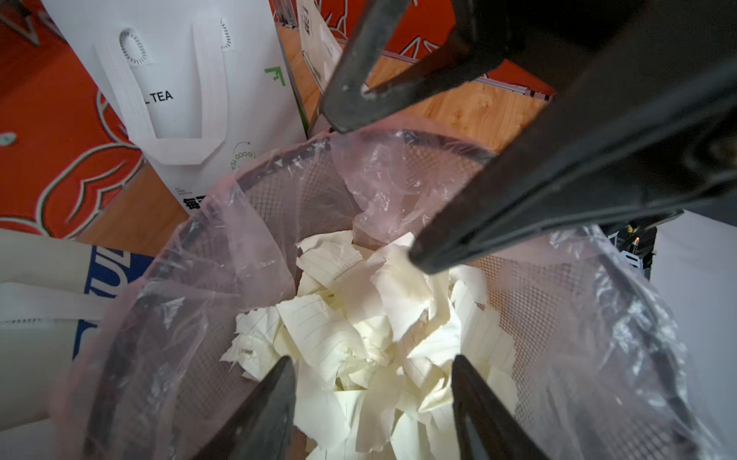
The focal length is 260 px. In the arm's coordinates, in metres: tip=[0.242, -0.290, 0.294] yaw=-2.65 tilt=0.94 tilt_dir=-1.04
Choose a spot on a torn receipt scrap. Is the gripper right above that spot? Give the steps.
Torn receipt scrap: at (377, 323)
Spot straight below the gripper: (380, 365)
Error right in the image ≈ -0.002 m
Error up in the image ≈ 0.028 m
Image right, in the arm's axes = (cos(yaw), sin(yaw)) = (cos(-2.65), sin(-2.65)) = (-0.882, -0.472)
Image up, in the arm's axes = (-sin(yaw), cos(yaw)) = (0.472, -0.882)
Move = error right × image right + error up × image up = -0.002 × (-0.882, -0.472) + 0.028 × (0.472, -0.882) = (0.015, -0.024) m
Target = tip + move = (0.242, -0.290) + (0.015, -0.024) = (0.257, -0.314) m
Distance to move = √(0.015² + (-0.024)²) = 0.028 m
Lined up (within 0.02 m)? 0.028 ≥ 0.02, so no
